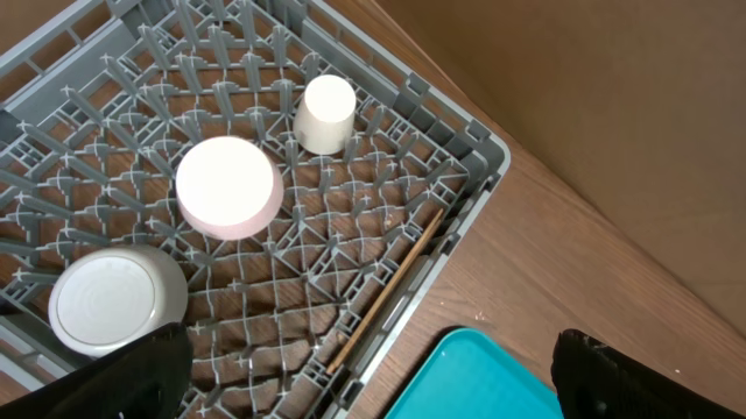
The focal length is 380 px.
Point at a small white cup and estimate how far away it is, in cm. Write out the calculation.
Pixel: (324, 116)
Edges: (299, 105), (352, 123)
Apparent size = √((352 - 299)² + (123 - 105)²) = 56 px
Physical size ≈ 6.3 cm
Depth = focal length × physical size / apparent size = 380 × 6.3 / 56 = 42.8 cm
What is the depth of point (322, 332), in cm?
46.2
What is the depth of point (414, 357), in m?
0.491
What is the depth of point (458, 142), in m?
0.512
